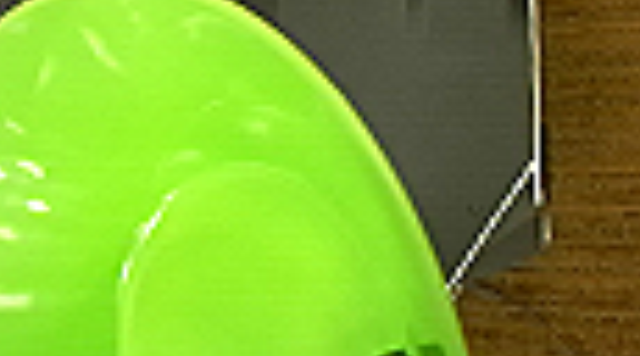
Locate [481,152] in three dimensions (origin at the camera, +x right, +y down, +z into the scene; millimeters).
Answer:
(127, -20, 390)

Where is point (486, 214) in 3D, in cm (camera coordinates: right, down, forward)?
(12.7, 2.7, 38.1)

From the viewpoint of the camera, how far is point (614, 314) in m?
0.609

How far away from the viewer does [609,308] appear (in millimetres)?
611

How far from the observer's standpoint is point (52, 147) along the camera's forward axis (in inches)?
6.93

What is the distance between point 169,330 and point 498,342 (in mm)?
589

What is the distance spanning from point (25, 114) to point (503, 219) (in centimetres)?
32.2

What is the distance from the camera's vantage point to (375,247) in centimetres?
13.7

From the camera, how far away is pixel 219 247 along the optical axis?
17.6 cm

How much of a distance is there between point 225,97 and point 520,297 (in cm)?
58.6

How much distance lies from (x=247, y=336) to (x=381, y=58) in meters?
0.313

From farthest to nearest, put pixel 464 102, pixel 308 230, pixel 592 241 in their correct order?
1. pixel 592 241
2. pixel 464 102
3. pixel 308 230

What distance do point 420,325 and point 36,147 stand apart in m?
0.140

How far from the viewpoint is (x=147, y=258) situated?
18.7 centimetres

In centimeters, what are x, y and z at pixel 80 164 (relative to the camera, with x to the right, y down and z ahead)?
(-8.4, -0.5, 17.9)

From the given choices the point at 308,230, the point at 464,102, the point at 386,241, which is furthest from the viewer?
the point at 464,102

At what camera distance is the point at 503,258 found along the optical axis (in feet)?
1.270

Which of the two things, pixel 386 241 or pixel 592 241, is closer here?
pixel 386 241

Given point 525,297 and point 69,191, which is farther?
point 525,297

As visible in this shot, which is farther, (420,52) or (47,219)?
(420,52)

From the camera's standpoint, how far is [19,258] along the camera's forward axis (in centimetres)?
17.9

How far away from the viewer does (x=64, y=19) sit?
0.510ft

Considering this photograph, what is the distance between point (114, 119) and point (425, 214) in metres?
0.274
